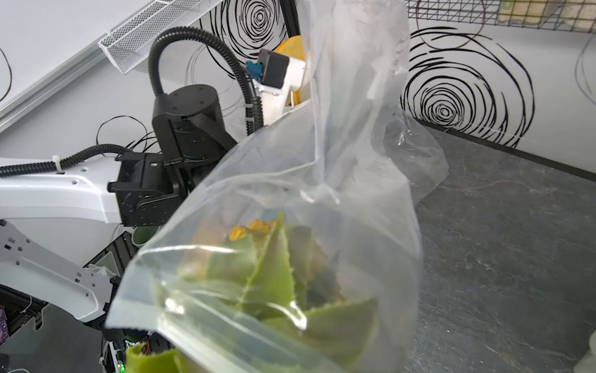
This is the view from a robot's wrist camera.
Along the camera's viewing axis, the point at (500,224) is 0.521m out.
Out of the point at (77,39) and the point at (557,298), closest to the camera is the point at (557,298).
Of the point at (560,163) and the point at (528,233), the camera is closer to the point at (528,233).
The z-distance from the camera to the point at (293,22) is 0.834m.
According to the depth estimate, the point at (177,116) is 0.252m from the camera.
